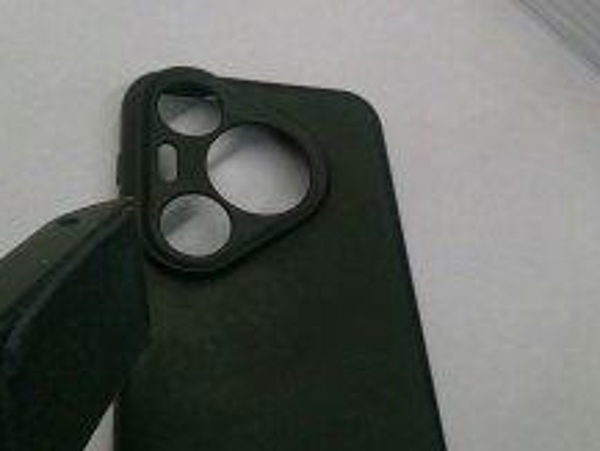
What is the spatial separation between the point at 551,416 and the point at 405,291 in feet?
0.192

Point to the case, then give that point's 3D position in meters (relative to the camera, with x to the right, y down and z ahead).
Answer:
(280, 355), at (-0.004, 0.031, 0.146)

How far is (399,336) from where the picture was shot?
0.156 m

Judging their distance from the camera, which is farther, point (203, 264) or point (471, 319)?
point (471, 319)

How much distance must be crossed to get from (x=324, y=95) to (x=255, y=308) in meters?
0.075

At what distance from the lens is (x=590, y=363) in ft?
0.593

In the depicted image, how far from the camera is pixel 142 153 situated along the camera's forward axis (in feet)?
0.523

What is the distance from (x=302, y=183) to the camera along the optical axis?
0.596ft

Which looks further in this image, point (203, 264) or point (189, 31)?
point (189, 31)

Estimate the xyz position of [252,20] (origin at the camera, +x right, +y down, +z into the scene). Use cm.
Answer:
(-1.6, -7.0, 20.7)

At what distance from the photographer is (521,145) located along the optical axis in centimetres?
21.6

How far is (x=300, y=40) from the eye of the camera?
20.9cm

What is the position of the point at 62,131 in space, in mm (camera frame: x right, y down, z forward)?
(-64, -26, 169)

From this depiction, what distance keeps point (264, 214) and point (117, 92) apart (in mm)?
59

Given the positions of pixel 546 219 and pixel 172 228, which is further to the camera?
pixel 546 219

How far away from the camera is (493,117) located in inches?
8.59

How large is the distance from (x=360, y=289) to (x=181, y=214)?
52 millimetres

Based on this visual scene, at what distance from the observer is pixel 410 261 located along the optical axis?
0.180 meters
